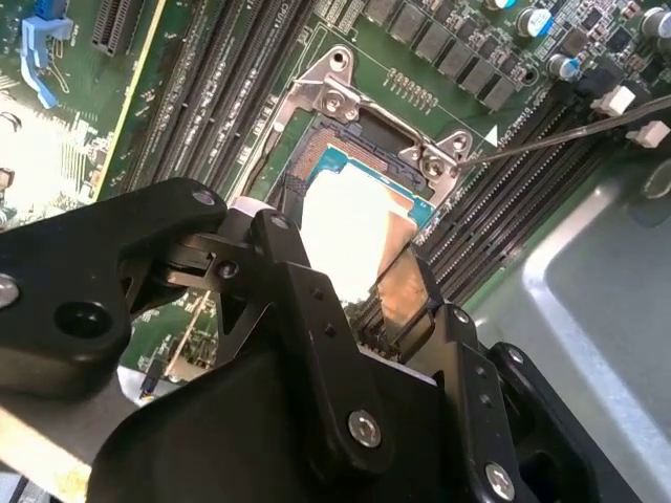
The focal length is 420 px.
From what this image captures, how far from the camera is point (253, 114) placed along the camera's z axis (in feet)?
0.494

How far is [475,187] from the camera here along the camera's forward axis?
0.169 meters

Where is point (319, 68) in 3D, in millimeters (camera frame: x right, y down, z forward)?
(-5, -63, 143)

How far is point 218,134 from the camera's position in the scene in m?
0.153

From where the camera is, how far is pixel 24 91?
14.5 centimetres

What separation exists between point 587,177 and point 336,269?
112 mm

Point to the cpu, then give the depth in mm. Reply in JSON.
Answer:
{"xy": [362, 214], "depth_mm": 142}

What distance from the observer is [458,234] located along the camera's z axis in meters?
0.181

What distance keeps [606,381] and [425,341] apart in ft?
0.232

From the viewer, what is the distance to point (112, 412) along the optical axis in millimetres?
60

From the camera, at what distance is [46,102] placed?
0.434 ft

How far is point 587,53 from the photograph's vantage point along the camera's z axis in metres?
0.144

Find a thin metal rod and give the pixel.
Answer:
[581, 131]

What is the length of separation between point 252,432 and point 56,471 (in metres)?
0.026

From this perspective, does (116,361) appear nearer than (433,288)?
Yes

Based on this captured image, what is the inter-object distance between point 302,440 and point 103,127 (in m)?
0.142

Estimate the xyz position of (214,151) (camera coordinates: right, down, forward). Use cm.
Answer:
(-4.6, -3.8, 15.7)

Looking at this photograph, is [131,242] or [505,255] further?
[505,255]

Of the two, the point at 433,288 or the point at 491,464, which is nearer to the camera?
the point at 491,464
